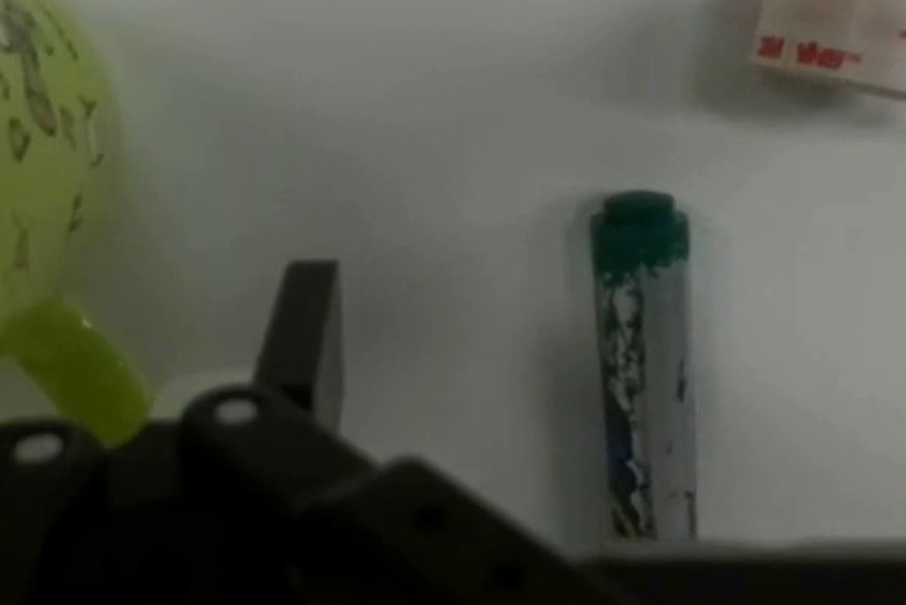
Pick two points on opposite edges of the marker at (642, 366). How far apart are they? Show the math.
Physical size ~ 1.9 cm
Endpoints: (597, 368), (690, 365)
Apparent size = sqrt((690 - 597)**2 + (368 - 365)**2) = 93 px
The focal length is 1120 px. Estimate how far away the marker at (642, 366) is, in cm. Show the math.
Distance = focal length * physical size / apparent size = 1120 * 1.9 / 93 = 22.9 cm
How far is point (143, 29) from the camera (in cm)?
22.1
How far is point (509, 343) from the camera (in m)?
0.24
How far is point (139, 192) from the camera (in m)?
0.23
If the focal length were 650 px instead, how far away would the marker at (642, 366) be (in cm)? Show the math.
Distance = focal length * physical size / apparent size = 650 * 1.9 / 93 = 13.3 cm
